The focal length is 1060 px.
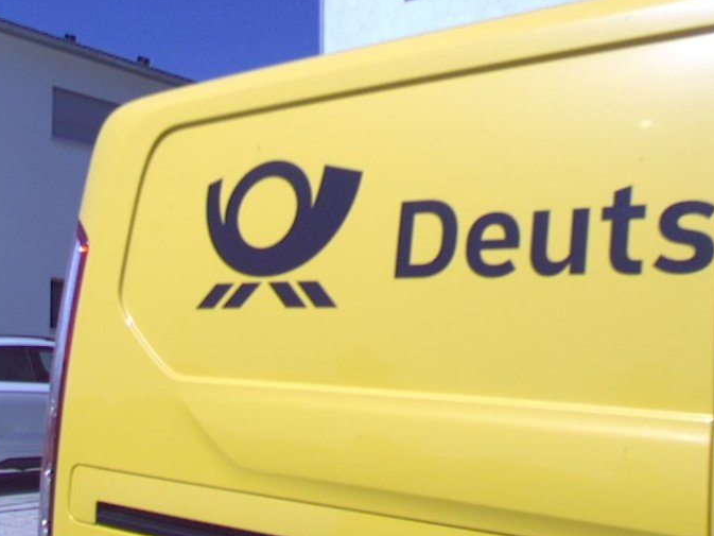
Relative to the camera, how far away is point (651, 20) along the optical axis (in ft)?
4.64

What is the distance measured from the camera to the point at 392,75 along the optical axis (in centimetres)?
227

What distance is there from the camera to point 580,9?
1.47 meters

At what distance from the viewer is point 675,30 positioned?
4.62 ft

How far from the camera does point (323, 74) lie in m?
2.16

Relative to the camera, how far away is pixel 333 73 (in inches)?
84.5

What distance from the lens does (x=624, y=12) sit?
1417 millimetres

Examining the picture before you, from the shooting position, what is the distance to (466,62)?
7.19 ft

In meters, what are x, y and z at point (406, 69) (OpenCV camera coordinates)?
(0.08, -0.36, 2.03)

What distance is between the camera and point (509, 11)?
4.99 ft

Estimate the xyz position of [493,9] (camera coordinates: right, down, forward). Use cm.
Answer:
(18, -34, 152)
